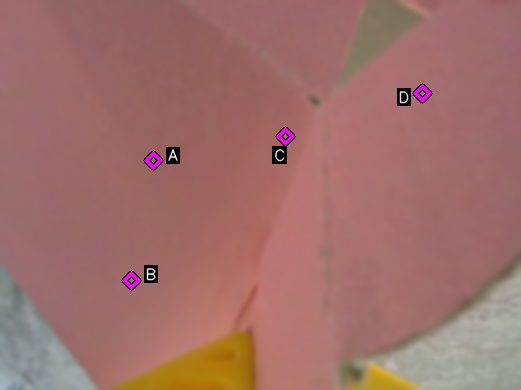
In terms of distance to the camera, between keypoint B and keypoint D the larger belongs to keypoint B.
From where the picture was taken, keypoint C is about nine centimetres away.
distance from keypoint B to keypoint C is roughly ten centimetres
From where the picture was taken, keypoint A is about twelve centimetres away.
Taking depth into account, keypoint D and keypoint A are eight centimetres apart.
